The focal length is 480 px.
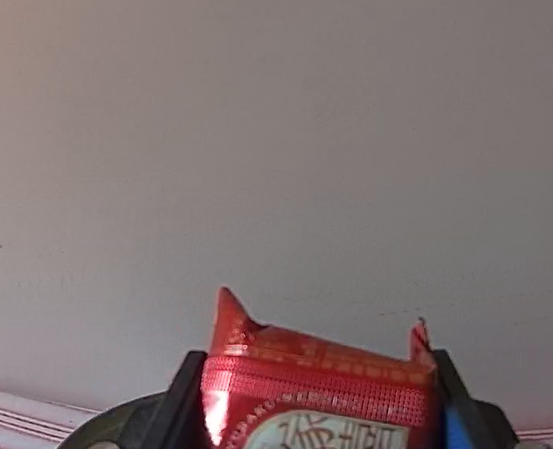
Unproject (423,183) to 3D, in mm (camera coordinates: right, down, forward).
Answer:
(121, -34, 380)

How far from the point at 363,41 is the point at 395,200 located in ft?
0.44

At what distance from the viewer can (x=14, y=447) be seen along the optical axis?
1.010 ft

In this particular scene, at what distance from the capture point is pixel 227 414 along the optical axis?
0.09 meters

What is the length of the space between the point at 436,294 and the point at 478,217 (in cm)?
7.6

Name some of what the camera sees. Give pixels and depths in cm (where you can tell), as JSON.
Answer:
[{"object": "red snack packet", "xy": [328, 433], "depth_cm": 8.8}, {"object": "round tin", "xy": [79, 437]}]

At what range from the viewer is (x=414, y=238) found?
385 millimetres

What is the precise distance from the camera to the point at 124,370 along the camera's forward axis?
40.6 centimetres

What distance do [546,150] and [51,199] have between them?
1.449ft

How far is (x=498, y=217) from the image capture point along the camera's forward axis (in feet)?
1.25

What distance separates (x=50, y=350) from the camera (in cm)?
40.7

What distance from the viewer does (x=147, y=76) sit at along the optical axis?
0.38 m

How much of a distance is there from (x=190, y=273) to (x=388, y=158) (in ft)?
0.62

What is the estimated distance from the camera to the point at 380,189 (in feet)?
1.25

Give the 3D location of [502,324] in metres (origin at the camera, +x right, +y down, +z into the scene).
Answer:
(0.205, 0.090, 0.393)
